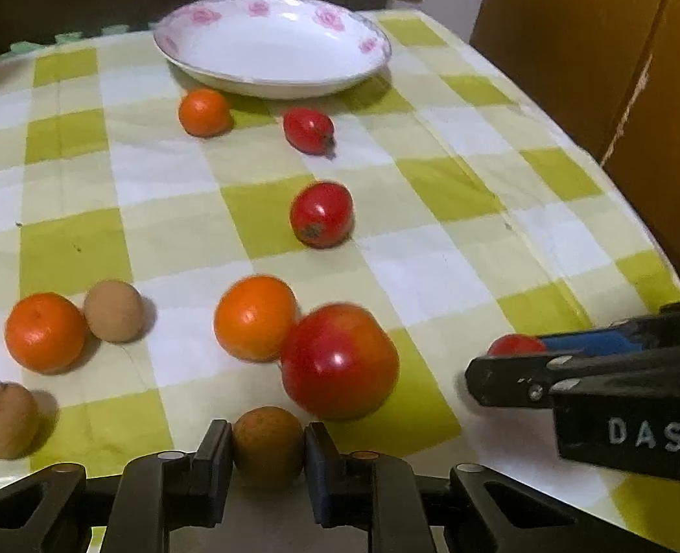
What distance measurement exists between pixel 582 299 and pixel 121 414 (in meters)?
0.247

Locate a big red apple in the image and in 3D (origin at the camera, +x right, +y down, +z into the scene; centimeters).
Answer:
[339, 362], at (0.0, 2.9, 16.4)

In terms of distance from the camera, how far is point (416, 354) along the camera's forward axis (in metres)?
0.213

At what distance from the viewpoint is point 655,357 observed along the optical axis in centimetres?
10.1

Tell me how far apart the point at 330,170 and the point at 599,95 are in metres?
0.675

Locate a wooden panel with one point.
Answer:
(642, 31)

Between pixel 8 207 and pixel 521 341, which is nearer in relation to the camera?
pixel 521 341

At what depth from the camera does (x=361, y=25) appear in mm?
383

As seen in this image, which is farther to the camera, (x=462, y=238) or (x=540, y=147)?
(x=540, y=147)

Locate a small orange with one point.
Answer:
(205,112)

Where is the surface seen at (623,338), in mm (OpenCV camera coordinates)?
(103, 19, 153)

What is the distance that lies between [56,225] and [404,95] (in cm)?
27.7

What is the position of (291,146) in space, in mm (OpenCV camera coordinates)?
(-29, -82, 299)

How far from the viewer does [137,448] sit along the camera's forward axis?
157mm

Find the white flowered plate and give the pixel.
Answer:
(273, 73)

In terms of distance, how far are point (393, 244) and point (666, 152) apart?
628mm

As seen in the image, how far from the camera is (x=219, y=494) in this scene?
10.2 cm

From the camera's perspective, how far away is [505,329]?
234 mm

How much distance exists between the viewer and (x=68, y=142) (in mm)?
267

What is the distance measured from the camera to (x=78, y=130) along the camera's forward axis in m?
0.277

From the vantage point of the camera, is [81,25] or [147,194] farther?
[81,25]

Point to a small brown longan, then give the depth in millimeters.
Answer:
(268,446), 138 millimeters
